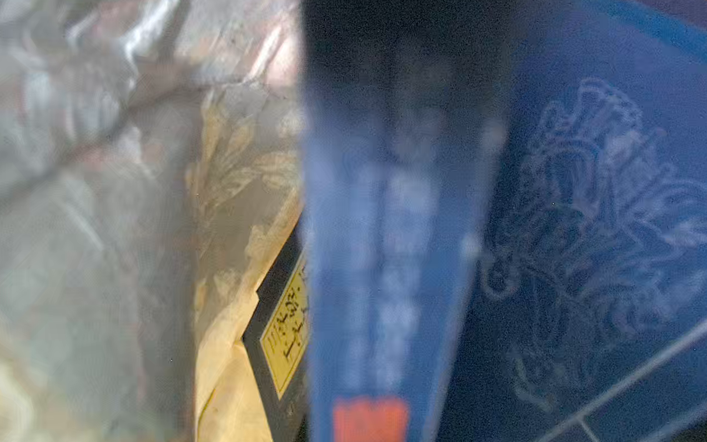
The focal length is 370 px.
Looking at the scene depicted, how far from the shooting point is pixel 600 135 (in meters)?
0.07

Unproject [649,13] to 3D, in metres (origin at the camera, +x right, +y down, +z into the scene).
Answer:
(0.059, -0.038, 0.070)

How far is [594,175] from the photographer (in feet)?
0.24

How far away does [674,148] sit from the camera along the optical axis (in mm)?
66

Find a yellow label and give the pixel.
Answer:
(286, 338)

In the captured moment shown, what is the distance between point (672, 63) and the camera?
0.220 ft

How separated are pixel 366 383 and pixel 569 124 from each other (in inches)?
2.52

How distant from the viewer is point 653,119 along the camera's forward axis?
68mm

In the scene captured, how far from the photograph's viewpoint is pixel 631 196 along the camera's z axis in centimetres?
6.9

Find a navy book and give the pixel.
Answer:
(383, 264)

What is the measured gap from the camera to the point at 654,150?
0.07 m

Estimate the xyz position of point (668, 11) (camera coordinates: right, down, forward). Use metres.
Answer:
(0.062, -0.038, 0.069)

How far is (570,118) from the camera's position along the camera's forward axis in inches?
3.05
